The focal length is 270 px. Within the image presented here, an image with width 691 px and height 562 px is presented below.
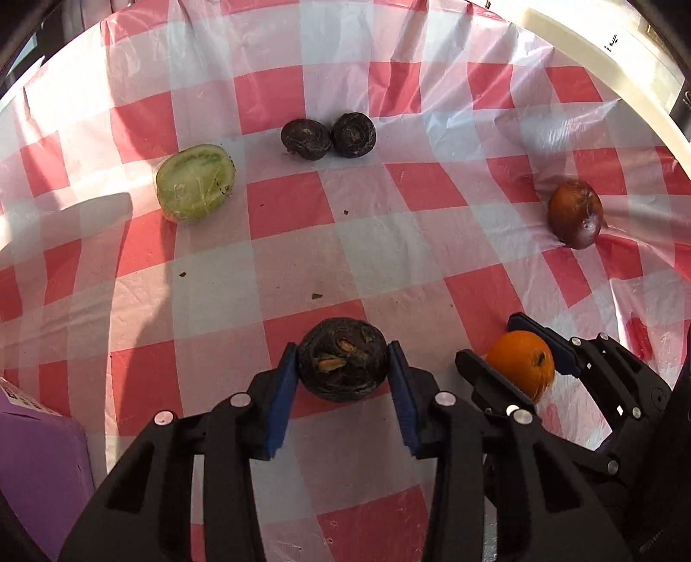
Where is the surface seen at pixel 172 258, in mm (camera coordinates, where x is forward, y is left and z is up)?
(154, 117, 18)

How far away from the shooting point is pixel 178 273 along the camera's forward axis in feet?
0.49

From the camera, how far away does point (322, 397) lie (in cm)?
10.9

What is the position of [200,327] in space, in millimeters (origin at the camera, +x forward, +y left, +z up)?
(137, 83, -24)

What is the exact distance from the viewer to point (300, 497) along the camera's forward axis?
0.10 m

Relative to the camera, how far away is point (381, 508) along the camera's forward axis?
0.10 m

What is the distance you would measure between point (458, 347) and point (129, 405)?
0.20 m

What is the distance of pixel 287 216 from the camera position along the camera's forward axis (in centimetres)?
17.5

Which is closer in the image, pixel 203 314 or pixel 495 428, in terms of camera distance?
pixel 495 428

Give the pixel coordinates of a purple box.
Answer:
[34,467]

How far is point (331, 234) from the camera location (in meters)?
0.17

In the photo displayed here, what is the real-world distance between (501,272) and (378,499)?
0.556 feet

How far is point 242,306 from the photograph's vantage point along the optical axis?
0.14 metres

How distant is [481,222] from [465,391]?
0.435 ft

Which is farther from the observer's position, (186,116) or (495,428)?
(186,116)

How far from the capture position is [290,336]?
140 mm

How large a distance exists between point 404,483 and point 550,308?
0.17 meters

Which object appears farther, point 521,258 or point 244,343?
point 521,258
